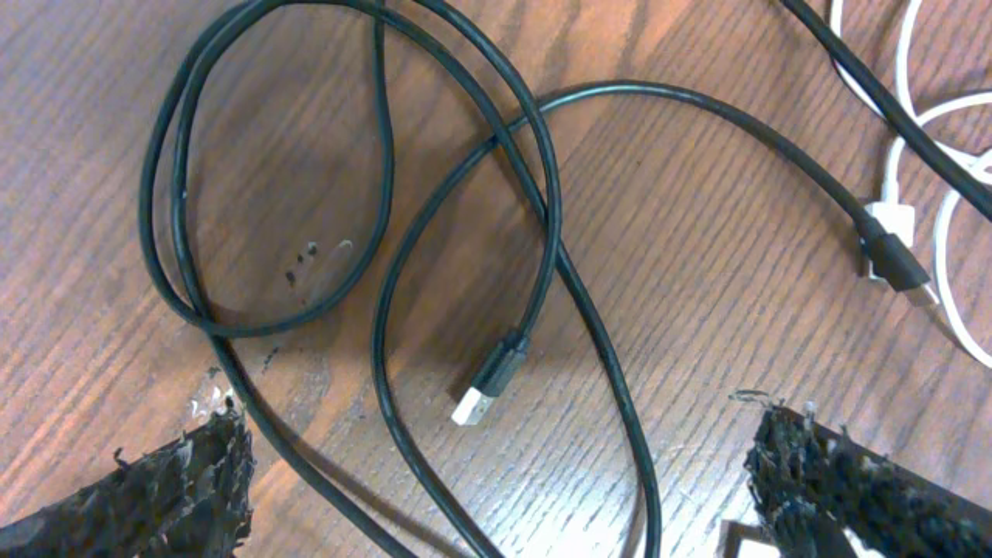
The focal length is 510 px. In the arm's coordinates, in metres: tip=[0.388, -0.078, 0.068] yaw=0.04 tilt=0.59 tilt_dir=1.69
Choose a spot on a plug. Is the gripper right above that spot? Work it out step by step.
Plug: pixel (507, 355)
Spot straight below the gripper: (504, 416)
Error right in the picture ≈ 0.002 m
Error up in the picture ≈ 0.021 m
Picture right, in the arm's axes = (cos(yaw), sin(yaw)) = (cos(0.04), sin(0.04)) = (0.999, 0.040)
Picture up, in the arm's axes = (-sin(yaw), cos(yaw)) = (-0.040, 0.999)
Move = error right × picture right + error up × picture up = 0.002 × (0.999, 0.040) + 0.021 × (-0.040, 0.999) = (0.001, 0.021) m
Target = tip + move = (0.388, -0.078) + (0.001, 0.021) = (0.389, -0.057) m
Distance to move = √(0.001² + 0.021²) = 0.021 m
Lined up (within 0.02 m)? 0.021 ≥ 0.02, so no
